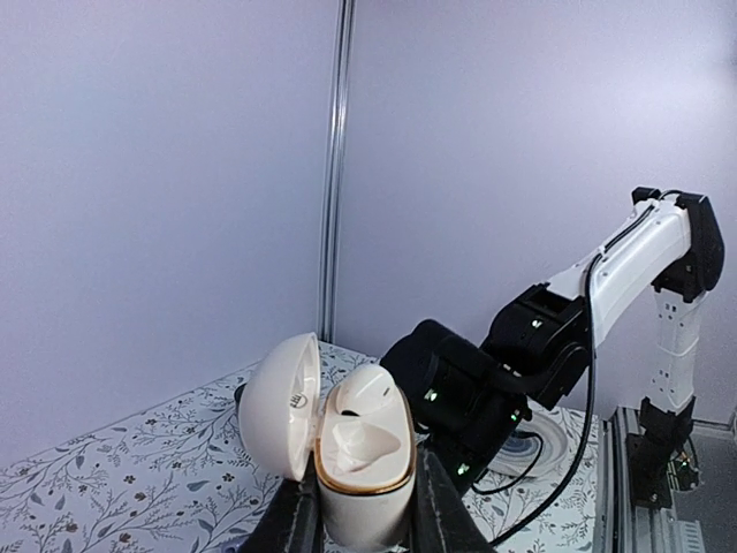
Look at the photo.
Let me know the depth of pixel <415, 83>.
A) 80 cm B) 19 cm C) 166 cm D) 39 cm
A
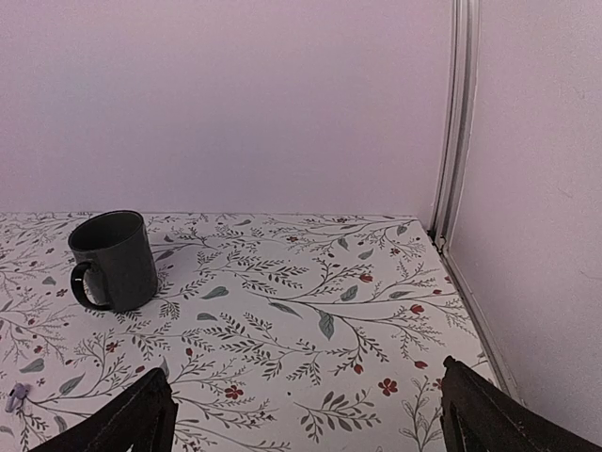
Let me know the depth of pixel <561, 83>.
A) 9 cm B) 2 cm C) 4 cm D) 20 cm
D
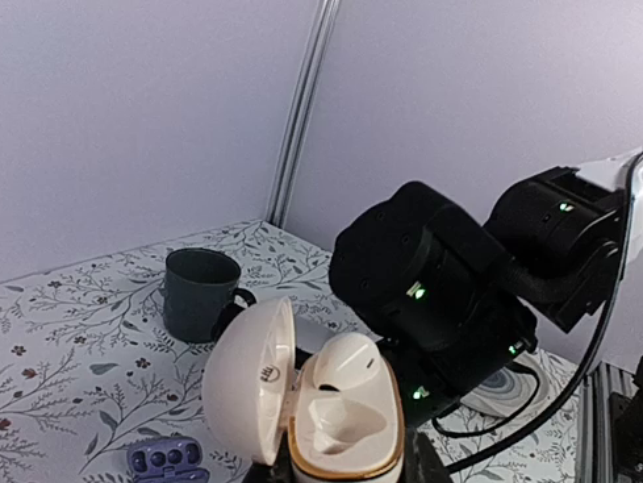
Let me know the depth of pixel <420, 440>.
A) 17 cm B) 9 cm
B
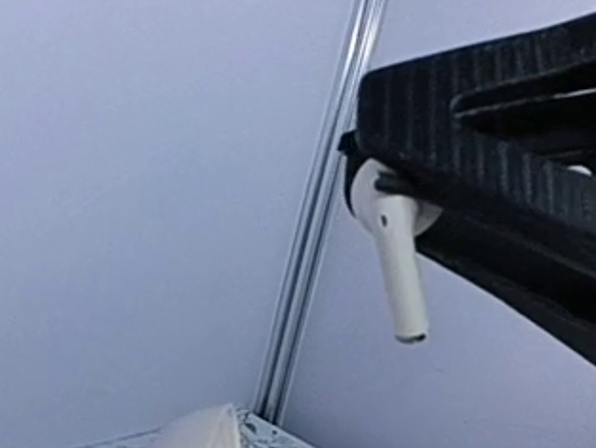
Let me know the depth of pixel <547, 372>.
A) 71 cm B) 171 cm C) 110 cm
A
